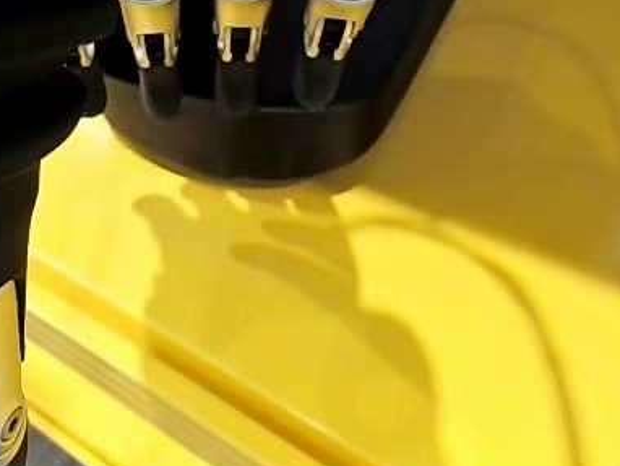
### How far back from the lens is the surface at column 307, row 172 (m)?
0.231 meters

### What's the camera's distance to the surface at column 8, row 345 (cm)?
7.3 centimeters

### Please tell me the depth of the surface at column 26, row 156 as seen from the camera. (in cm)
5.6 centimeters

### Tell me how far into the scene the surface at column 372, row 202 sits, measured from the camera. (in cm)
24.4 centimeters

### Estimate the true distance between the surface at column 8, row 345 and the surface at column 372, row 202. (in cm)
18.9 centimeters

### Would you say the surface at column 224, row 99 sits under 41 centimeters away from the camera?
yes

